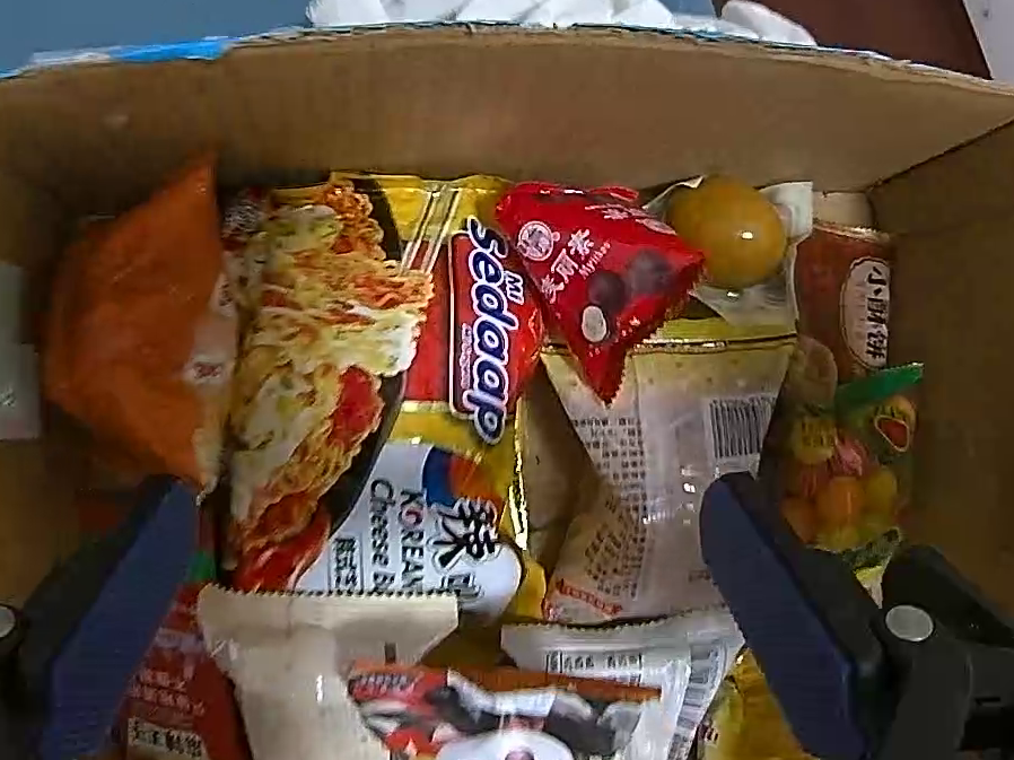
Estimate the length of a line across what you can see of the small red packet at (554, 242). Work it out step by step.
True span ≈ 5.8 cm
Edge pixels: (501, 196), (654, 330)
Span in the image = √((654 − 501)² + (330 − 196)²) = 203 px
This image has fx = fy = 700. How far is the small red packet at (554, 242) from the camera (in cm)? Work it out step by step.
Distance from the camera = focal length × true span ÷ span in the image = 700 × 5.8 ÷ 203 = 20.0 cm
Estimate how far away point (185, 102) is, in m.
0.147
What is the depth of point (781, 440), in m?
0.206
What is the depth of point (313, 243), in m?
0.195
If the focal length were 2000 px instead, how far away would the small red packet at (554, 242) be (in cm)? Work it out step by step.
Distance from the camera = focal length × true span ÷ span in the image = 2000 × 5.8 ÷ 203 = 57.1 cm
